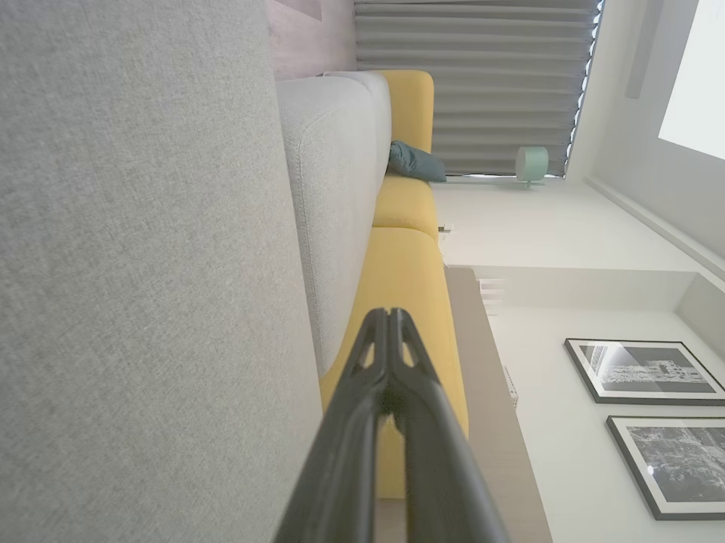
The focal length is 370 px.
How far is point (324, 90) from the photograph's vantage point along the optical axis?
957mm

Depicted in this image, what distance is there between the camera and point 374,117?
1492 mm

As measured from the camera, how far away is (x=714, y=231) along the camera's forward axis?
6.886 ft

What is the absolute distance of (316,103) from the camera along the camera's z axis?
2.525 feet

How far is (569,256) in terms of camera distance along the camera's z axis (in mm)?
2148

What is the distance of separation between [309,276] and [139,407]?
50.2cm

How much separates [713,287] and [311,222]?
231.8 cm

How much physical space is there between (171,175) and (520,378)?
5.831 ft

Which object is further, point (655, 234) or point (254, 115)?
point (655, 234)

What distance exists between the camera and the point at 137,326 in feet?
0.577

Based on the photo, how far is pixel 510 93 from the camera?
11.166ft

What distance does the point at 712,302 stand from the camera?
182.1 centimetres

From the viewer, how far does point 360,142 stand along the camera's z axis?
104.0 cm

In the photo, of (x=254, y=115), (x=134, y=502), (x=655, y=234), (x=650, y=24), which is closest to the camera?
(x=134, y=502)

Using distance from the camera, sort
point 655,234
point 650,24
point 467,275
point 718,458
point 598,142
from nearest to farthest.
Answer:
point 718,458 → point 467,275 → point 655,234 → point 650,24 → point 598,142

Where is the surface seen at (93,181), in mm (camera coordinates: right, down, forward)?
(-108, -36, 153)

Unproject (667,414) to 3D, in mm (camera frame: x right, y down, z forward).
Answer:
(1287, 603, 1415)

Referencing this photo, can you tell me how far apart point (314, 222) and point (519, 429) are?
3.092 ft

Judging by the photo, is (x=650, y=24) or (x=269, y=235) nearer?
(x=269, y=235)

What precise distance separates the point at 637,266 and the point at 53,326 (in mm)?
2550

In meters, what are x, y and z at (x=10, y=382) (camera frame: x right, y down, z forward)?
(-0.117, 0.037, 0.123)

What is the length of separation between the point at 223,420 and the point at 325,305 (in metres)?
0.491

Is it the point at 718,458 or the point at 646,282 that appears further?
the point at 646,282
